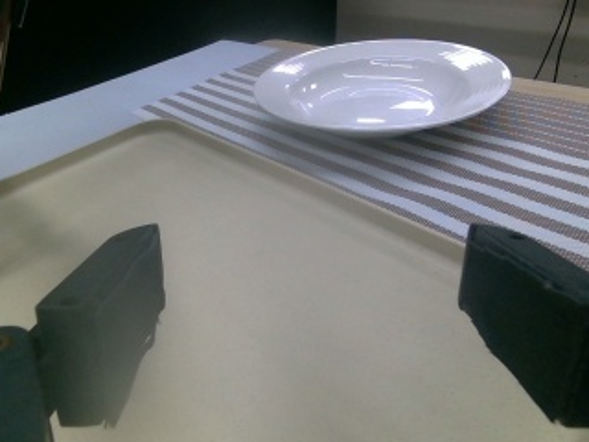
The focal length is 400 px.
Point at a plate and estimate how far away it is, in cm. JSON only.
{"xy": [378, 87], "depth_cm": 38.7}
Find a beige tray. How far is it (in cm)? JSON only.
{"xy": [321, 347], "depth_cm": 17.8}
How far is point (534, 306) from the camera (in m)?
0.073
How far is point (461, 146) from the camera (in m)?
0.305
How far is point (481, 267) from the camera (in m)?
0.087
